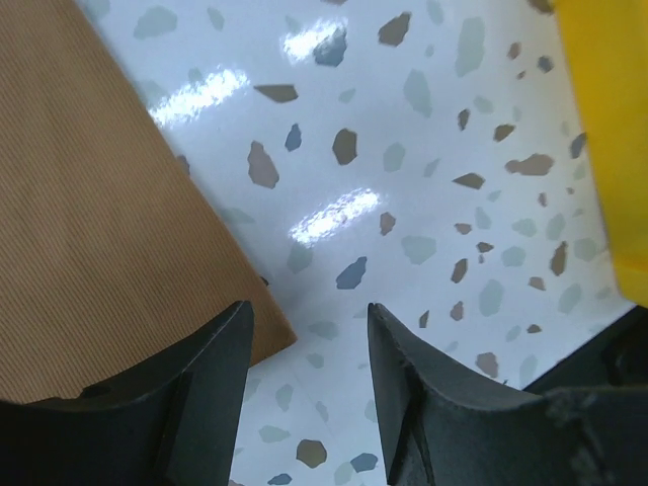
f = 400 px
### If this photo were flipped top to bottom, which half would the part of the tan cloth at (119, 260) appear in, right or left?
Left

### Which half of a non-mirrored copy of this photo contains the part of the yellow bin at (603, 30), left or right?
Right

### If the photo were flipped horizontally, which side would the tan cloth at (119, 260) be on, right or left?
Right

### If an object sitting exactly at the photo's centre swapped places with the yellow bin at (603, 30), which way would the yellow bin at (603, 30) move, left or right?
Left

